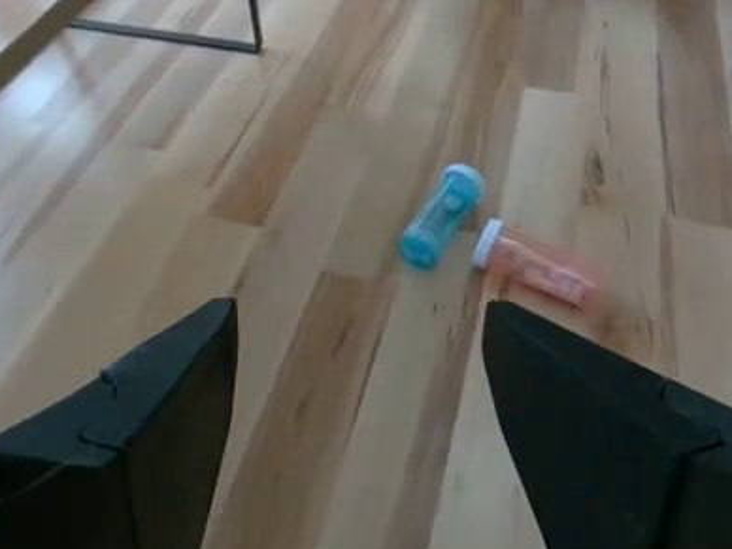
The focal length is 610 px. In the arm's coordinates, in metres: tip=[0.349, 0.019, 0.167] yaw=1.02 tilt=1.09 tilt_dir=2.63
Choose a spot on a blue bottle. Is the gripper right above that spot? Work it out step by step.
Blue bottle: pixel (432, 229)
Going straight down, the gripper lands: below the picture
Gap right in the picture ≈ 0.042 m
Gap up in the picture ≈ 0.167 m
Picture right, in the arm's axes = (cos(yaw), sin(yaw)) = (cos(1.02), sin(1.02)) = (0.523, 0.852)
Picture up, in the arm's axes = (-sin(yaw), cos(yaw)) = (-0.852, 0.523)
Move = gap right × picture right + gap up × picture up = 0.042 × (0.523, 0.852) + 0.167 × (-0.852, 0.523) = (-0.120, 0.123) m
New position = tip + move = (0.349, 0.019) + (-0.120, 0.123) = (0.229, 0.142) m
Distance to move = √((-0.120)² + 0.123²) = 0.172 m
Lined up (within 0.02 m)? 0.172 ≥ 0.02, so no
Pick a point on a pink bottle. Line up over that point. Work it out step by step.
Pink bottle: pixel (525, 263)
Going straight down, the gripper lands: below the picture
Gap right in the picture ≈ 0.087 m
Gap up in the picture ≈ 0.141 m
Picture right, in the arm's axes = (cos(yaw), sin(yaw)) = (cos(1.02), sin(1.02)) = (0.523, 0.852)
Picture up, in the arm's axes = (-sin(yaw), cos(yaw)) = (-0.852, 0.523)
Move = gap right × picture right + gap up × picture up = 0.087 × (0.523, 0.852) + 0.141 × (-0.852, 0.523) = (-0.075, 0.148) m
New position = tip + move = (0.349, 0.019) + (-0.075, 0.148) = (0.274, 0.167) m
Distance to move = √((-0.075)² + 0.148²) = 0.166 m
Lined up to begin with (within 0.02 m)? 0.166 ≥ 0.02, so no
